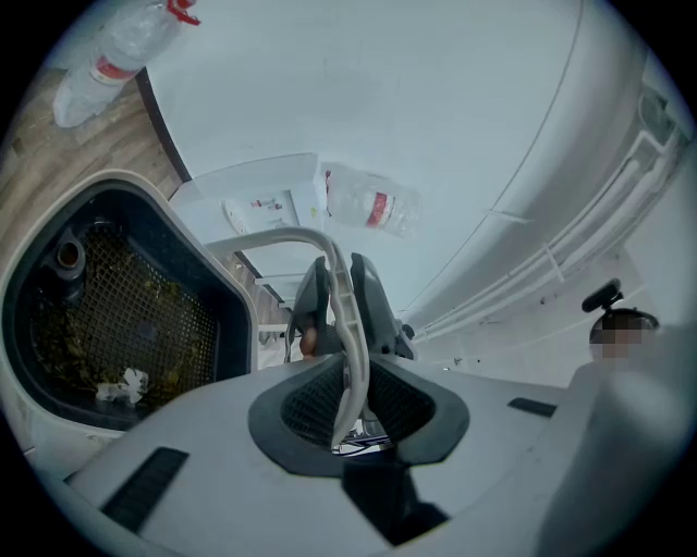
Guess how far the spot at pixel [401, 225] is from the lens.
2.7ft, roughly.
Guess how far the spot at pixel [423, 198] is from the lens.
3.1ft, roughly.
Guess how far the spot at pixel [451, 350] is from the lens.
12.4ft, roughly.
Guess how far the spot at pixel [415, 246] is from the lens.
4.6ft, roughly.
Guess how far the spot at pixel [278, 250] is from the lens.
4.4ft, roughly.
Guess how far the spot at pixel [477, 349] is from the lens.
10.7ft, roughly.
What's the length of the vector from the spot at pixel [477, 349] to the spot at pixel [423, 198]?
Roughly 13.8ft.
Give me the range from the camera to the spot at pixel [489, 187].
Its depth is about 2.8ft.
